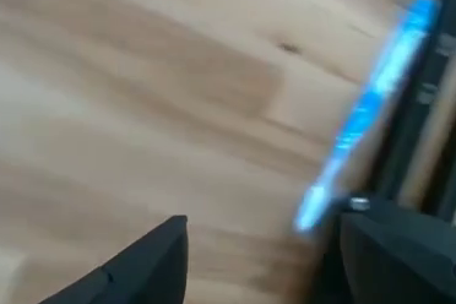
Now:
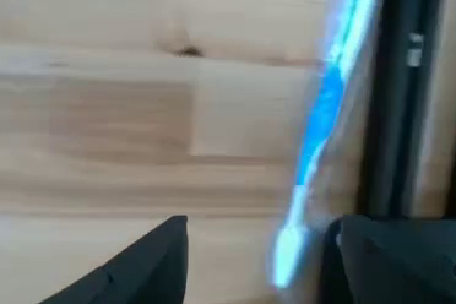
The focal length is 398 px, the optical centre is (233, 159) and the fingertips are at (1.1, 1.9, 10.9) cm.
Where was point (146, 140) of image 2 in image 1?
[239, 96]
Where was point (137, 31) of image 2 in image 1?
[260, 23]
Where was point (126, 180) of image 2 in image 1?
[217, 119]
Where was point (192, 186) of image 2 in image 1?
[258, 138]
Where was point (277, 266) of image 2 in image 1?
[300, 217]
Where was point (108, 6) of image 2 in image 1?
[248, 2]
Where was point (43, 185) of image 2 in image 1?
[163, 103]
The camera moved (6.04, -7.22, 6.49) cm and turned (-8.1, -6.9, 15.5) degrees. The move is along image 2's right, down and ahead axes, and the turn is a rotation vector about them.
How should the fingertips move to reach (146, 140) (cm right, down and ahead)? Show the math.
Match in image 1: (239, 96)
Lens distortion: small
Corrected for the turn = (239, 96) rotated by (8.1, 6.9, -15.5) degrees = (262, 31)
Parallax in x = 262 - 146 = 116 px
Pixels from centre = 262 - 233 = 29 px
Depth = (focal length × move right - pixels from centre × move ahead) / parallax = (398 × 6.04 - 29 × 6.49) / 116 = (2403.92 - 188.21) / 116 = 2215.71 / 116 = 19.1 cm
Right of the camera = (x - centre x) × depth / focal length = (146 - 233) × 19.1 / 398 = -4.2 cm
Down from the camera = (y - centre y) × depth / focal length = (140 - 159) × 19.1 / 398 = -0.9 cm
Offset = (right, down, depth) - fingertips = (-4.2, -0.9, 19.1) - (1.1, 1.9, 10.9) = (-5.3, -2.8, 8.2) cm
If I closed now, would that point be between the fingertips? no
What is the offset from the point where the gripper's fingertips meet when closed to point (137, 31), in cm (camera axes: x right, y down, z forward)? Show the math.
Match in image 1: (260, 23)
Lens distortion: small
Corrected for the turn = (260, 23) rotated by (8.1, 6.9, -15.5) degrees = (263, -54)
Parallax in x = 263 - 137 = 126 px
Pixels from centre = 263 - 233 = 30 px
Depth = (focal length × move right - pixels from centre × move ahead) / parallax = (398 × 6.04 - 30 × 6.49) / 126 = (2403.92 - 194.7) / 126 = 2209.22 / 126 = 17.5 cm
Right of the camera = (x - centre x) × depth / focal length = (137 - 233) × 17.5 / 398 = -4.2 cm
Down from the camera = (y - centre y) × depth / focal length = (31 - 159) × 17.5 / 398 = -5.6 cm
Offset = (right, down, depth) - fingertips = (-4.2, -5.6, 17.5) - (1.1, 1.9, 10.9) = (-5.3, -7.5, 6.6) cm
If I closed now, would that point be between the fingertips? no
